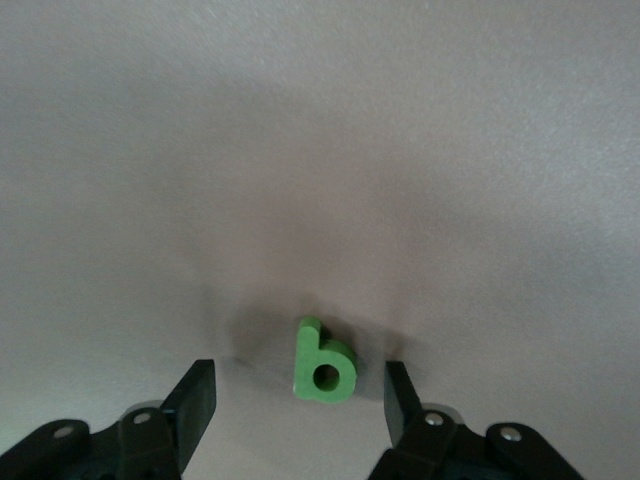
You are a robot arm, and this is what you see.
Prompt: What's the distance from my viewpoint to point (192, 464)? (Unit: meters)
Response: 0.175

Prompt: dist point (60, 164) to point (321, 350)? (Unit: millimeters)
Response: 120

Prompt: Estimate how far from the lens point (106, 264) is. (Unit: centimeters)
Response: 15.3

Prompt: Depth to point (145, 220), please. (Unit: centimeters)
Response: 14.6

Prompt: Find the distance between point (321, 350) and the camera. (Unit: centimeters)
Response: 14.1

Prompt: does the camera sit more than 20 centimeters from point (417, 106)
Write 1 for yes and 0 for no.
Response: 0

